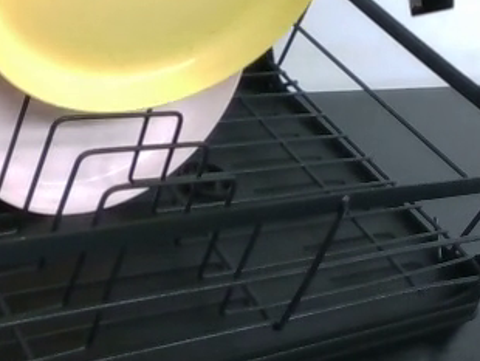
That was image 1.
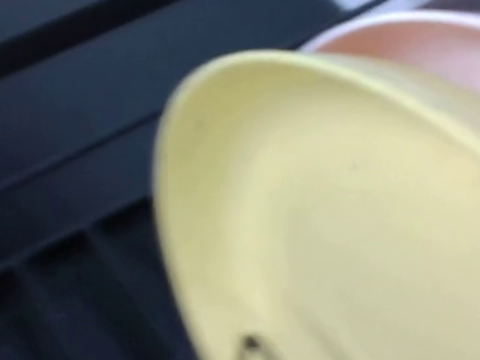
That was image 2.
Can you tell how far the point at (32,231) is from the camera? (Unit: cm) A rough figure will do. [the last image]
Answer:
31 cm
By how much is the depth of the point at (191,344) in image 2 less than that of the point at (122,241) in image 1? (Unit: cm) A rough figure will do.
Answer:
11 cm
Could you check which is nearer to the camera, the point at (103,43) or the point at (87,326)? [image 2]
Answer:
the point at (87,326)
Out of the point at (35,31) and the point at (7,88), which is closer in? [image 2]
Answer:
the point at (35,31)
